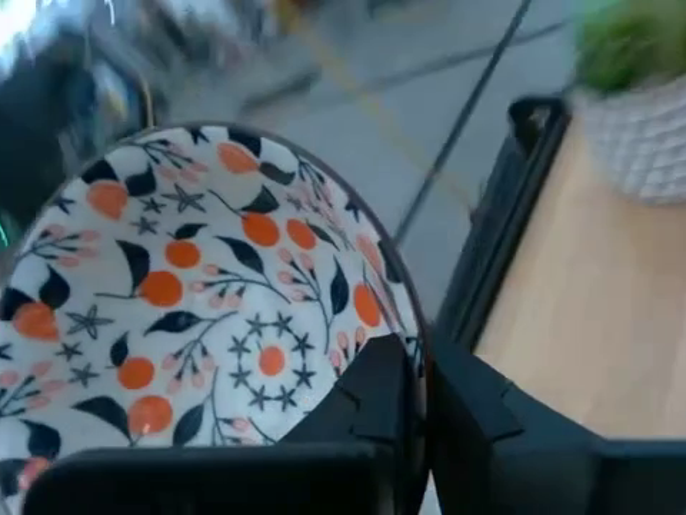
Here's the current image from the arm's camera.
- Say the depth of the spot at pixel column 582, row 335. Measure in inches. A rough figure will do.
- Roughly 15 in from the viewpoint.
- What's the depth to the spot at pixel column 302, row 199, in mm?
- Depth: 129 mm.
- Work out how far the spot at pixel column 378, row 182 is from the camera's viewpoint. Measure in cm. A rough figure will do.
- It's roughly 250 cm from the lens.
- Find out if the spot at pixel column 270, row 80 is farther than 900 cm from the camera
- No
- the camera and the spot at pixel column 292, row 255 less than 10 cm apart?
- No
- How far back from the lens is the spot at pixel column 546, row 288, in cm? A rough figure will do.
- The depth is 43 cm.
